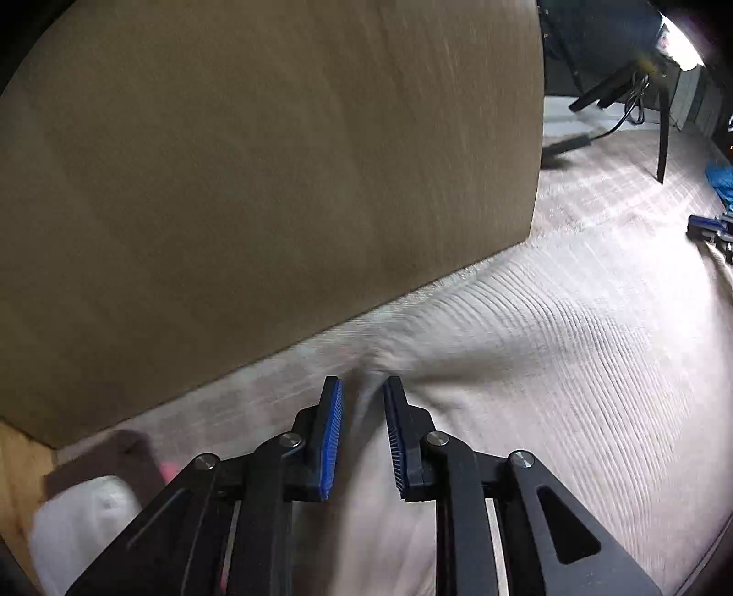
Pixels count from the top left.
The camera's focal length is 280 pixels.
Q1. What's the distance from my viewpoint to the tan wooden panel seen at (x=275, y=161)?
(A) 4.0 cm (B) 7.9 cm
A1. (B) 7.9 cm

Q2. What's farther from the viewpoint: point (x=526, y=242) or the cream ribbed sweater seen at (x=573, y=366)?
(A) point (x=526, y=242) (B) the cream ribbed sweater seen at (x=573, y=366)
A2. (A) point (x=526, y=242)

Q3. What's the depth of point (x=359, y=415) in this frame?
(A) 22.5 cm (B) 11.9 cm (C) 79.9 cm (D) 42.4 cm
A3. (B) 11.9 cm

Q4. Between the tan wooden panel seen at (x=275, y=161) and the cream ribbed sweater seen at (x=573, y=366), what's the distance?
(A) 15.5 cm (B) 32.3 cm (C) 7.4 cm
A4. (A) 15.5 cm

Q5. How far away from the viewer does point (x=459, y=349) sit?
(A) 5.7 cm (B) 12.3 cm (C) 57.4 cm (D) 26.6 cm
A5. (B) 12.3 cm

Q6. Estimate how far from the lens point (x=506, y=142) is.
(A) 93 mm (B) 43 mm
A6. (A) 93 mm

